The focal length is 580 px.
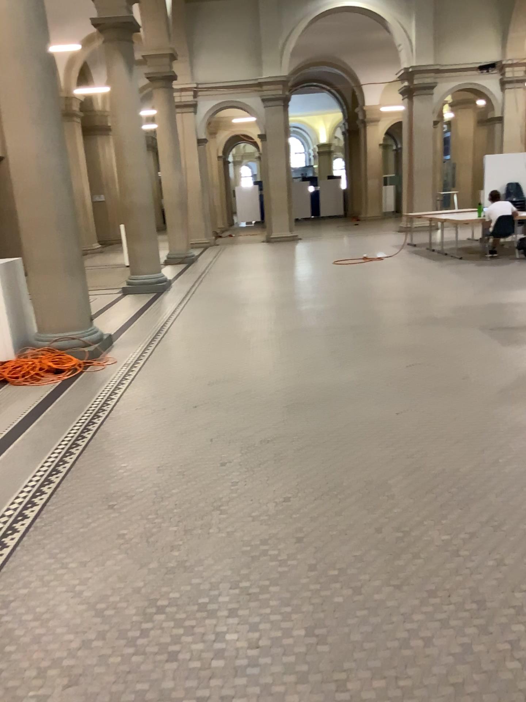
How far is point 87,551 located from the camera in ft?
8.50

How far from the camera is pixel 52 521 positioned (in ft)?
9.38

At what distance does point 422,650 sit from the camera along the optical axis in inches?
75.6

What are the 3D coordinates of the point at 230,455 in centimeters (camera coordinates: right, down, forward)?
(-19, 66, 344)

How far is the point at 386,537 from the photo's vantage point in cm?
253

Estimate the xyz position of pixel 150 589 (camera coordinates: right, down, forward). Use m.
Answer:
(-0.44, 0.98, 2.31)

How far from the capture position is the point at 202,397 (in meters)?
4.43

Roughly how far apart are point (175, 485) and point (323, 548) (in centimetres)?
97

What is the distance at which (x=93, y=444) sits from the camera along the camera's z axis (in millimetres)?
3713

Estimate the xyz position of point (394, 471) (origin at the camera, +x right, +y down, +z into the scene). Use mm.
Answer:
(712, 688, 3113)

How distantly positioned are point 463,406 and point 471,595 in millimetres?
1951

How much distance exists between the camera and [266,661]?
6.30ft

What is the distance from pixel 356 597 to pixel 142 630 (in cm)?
79

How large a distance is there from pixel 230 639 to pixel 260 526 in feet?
2.28

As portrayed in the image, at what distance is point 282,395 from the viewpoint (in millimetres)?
4391

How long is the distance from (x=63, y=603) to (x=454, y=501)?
1791 mm

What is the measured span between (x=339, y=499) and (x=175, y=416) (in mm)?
1594

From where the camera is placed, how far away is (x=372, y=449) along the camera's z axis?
3.39 meters
